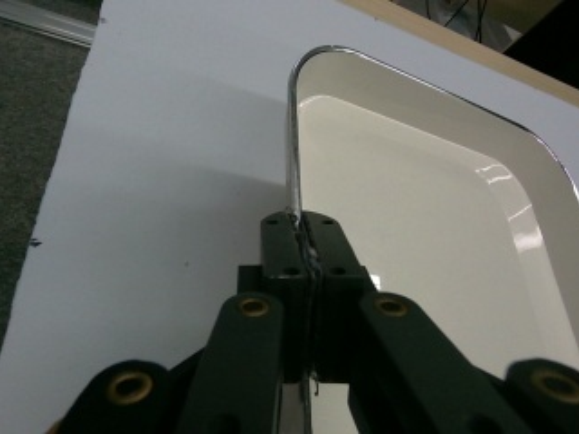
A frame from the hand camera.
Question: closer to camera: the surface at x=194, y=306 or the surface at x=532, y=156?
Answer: The surface at x=194, y=306

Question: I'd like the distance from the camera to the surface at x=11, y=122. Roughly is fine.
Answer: 0.83 meters

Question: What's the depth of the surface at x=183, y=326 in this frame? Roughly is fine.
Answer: 0.15 meters

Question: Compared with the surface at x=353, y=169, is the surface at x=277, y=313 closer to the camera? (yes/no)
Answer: Yes

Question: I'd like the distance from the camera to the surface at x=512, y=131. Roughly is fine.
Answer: 0.19 meters

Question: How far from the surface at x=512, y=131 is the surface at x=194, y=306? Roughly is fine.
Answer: 0.16 meters

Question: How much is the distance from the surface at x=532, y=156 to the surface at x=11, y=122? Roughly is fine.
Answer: 0.98 meters

